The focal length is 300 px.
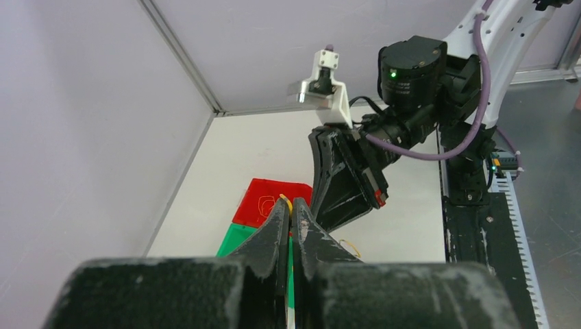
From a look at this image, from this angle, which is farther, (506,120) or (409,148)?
(506,120)

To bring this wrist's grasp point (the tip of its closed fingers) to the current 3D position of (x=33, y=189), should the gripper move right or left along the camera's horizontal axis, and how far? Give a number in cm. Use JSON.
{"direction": "left", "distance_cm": 50.1}

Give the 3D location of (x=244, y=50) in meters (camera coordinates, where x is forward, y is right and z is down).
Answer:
(0.882, -0.150, -0.343)

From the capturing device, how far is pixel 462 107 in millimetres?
343

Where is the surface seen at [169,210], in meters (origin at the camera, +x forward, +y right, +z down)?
(0.839, -0.357, 0.127)

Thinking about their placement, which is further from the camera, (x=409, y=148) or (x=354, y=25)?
(x=354, y=25)

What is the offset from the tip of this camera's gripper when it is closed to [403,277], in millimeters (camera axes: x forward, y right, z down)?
(-117, 14, -6)

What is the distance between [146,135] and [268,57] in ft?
1.36

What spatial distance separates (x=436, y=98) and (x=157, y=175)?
76.2 cm

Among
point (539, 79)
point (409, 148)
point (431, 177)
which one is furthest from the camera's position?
point (539, 79)

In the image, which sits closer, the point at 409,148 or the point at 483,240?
the point at 409,148

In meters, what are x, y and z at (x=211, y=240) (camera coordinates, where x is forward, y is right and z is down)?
(0.733, -0.208, 0.187)

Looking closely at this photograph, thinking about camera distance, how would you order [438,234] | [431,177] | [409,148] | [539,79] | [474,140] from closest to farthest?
[409,148], [474,140], [438,234], [431,177], [539,79]

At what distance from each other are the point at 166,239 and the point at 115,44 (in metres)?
0.51

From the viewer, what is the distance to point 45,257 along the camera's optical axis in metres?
0.58

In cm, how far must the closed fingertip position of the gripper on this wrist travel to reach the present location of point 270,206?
58.5

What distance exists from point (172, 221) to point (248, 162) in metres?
0.26

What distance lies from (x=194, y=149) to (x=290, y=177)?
395 millimetres

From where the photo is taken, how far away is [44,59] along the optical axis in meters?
0.58

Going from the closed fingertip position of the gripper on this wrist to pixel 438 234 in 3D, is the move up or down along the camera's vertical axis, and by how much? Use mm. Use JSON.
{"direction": "down", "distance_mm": 118}

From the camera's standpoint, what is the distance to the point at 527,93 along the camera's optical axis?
714mm

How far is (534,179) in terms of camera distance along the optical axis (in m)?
0.58

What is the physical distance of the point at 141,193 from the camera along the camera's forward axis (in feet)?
2.60

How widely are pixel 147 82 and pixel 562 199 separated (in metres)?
0.99

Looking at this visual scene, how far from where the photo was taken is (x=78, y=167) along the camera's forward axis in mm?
640

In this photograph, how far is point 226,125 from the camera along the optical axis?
0.99m

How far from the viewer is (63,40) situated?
616 millimetres
